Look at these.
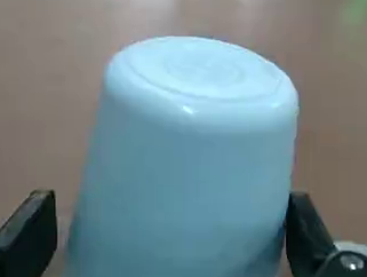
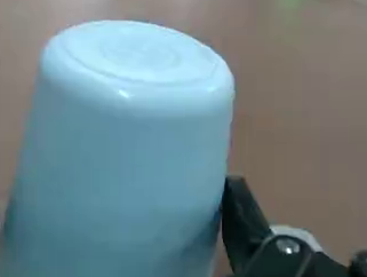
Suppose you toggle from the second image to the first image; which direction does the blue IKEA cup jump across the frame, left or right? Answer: right
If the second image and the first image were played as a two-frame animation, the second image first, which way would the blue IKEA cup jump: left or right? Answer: right
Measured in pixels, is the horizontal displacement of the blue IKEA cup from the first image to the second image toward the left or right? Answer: left
